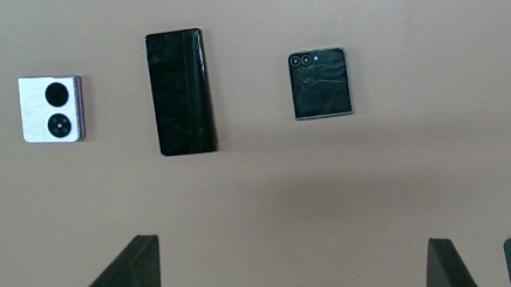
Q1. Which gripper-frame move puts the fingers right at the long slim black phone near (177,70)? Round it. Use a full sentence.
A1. The three-part move needed to put the fingertips on the long slim black phone near (177,70) is 7 in to the left, 1 in up and 16 in forward.

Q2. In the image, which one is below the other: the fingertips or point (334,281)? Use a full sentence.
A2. In the image, point (334,281) is below the fingertips.

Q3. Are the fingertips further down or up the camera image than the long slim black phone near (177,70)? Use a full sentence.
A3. In the camera image, the fingertips appear further down.

